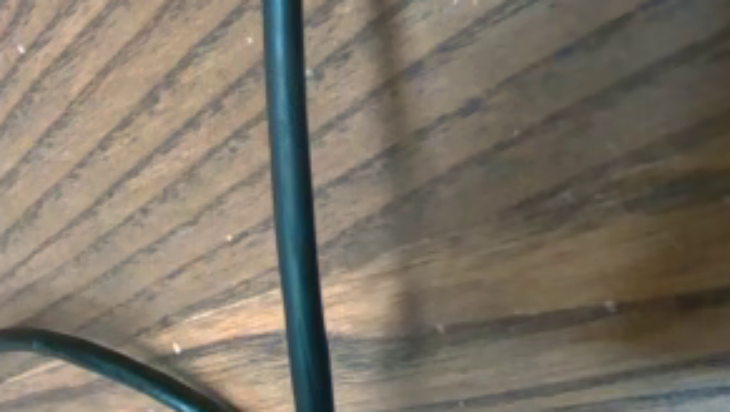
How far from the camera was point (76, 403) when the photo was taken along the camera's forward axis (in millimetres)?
169

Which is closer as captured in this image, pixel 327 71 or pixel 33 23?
pixel 327 71

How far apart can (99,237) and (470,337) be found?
0.072 metres

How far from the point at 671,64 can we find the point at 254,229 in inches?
2.58

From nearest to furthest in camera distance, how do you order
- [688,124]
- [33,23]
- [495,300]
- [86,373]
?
[688,124]
[495,300]
[33,23]
[86,373]

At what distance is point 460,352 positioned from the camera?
0.113 meters

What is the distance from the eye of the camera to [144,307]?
0.479 feet

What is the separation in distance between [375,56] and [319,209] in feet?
0.082

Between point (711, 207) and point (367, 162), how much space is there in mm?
43

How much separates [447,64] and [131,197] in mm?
65

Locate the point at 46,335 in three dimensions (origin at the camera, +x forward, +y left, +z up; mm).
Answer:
(163, 64, -26)

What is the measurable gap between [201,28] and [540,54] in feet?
0.165

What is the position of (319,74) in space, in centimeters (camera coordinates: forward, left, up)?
(10.9, 0.6, 1.8)

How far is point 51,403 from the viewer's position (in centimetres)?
17.5

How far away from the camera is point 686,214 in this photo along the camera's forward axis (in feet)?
0.296

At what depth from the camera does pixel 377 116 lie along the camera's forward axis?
107mm

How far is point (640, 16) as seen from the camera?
85 mm

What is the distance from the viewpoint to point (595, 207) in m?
0.095

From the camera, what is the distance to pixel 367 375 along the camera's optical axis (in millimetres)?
123

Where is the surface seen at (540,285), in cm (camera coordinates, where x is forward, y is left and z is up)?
(10.3, -2.2, -1.0)

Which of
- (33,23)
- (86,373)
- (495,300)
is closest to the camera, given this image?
(495,300)

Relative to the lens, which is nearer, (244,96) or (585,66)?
(585,66)

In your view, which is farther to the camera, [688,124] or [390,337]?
[390,337]
